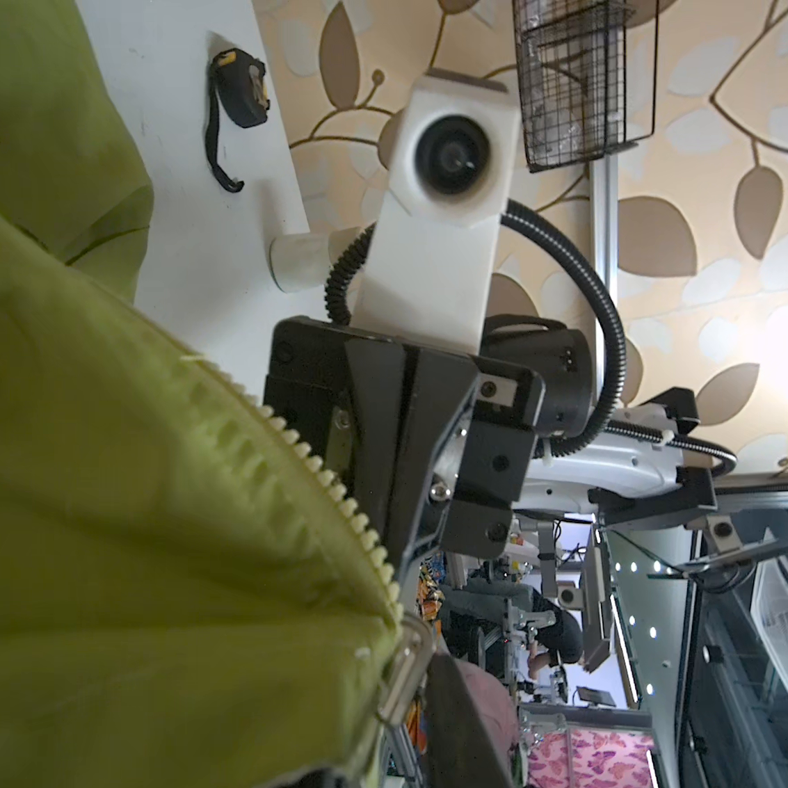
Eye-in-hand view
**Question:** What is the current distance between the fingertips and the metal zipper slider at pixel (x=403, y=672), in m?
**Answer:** ~0.013 metres.

